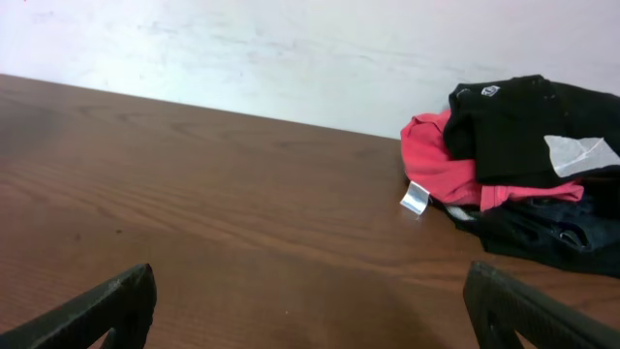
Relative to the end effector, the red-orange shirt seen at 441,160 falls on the right.
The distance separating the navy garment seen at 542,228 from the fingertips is 36 centimeters.
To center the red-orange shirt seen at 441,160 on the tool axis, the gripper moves 17 centimeters to the right and 8 centimeters down.
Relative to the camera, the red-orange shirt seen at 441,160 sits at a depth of 41 centimeters.
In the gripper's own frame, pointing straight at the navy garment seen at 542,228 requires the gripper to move down.
